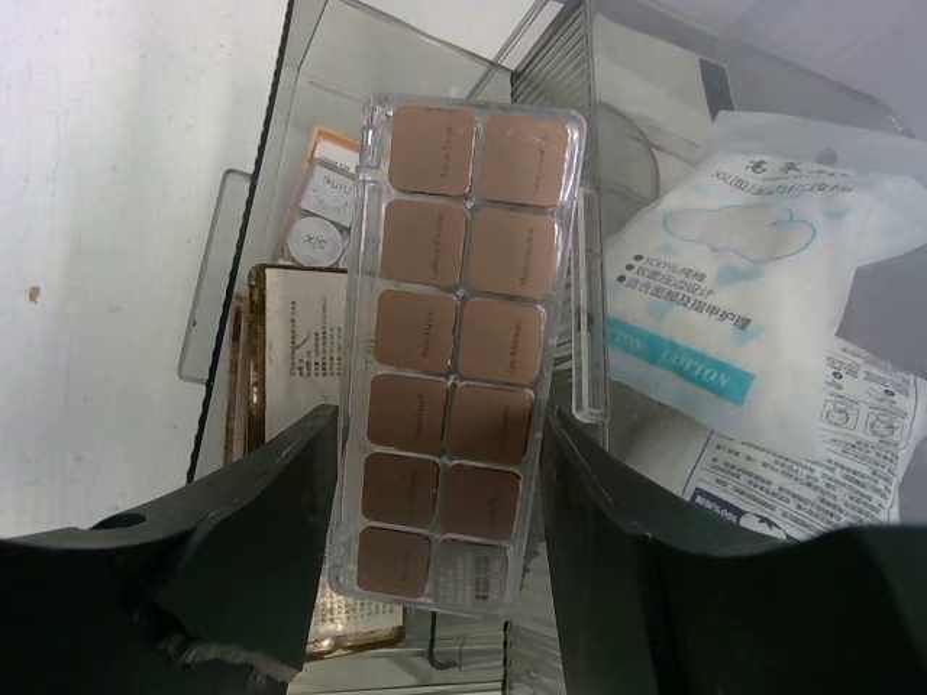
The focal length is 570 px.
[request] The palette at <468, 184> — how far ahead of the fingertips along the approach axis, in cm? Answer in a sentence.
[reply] For the fingertips to be even with the palette at <468, 184>, the arm must advance 2.9 cm.
